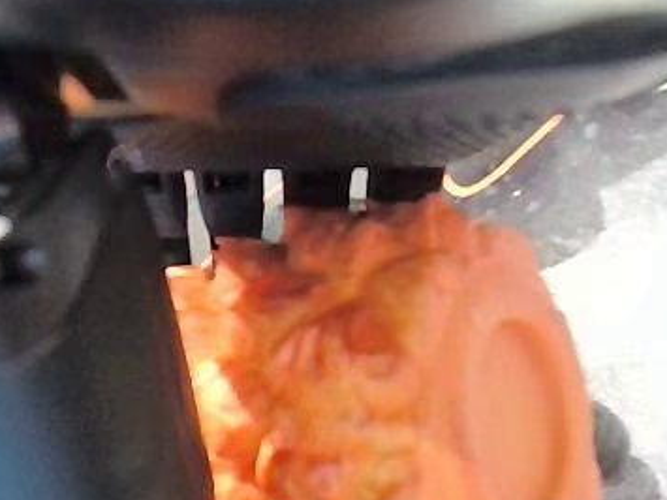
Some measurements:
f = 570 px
[INFO] 3D distance between the point at (104,429) and the point at (2,72): 32 millimetres
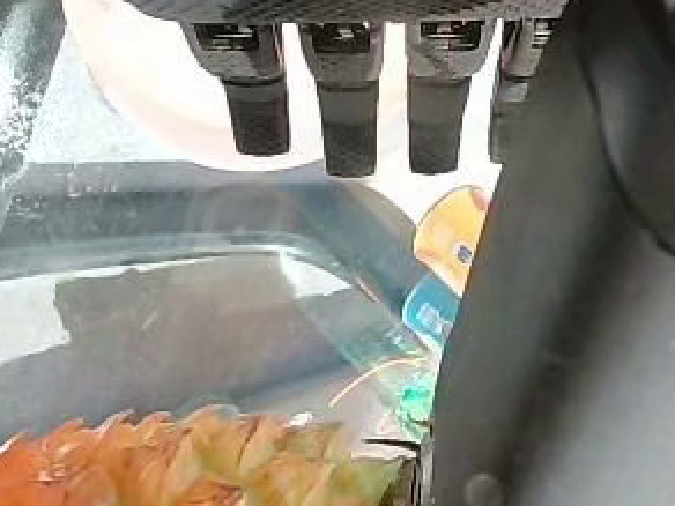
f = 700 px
[INFO] 3D distance between the point at (435,303) and the point at (426,500): 369 millimetres
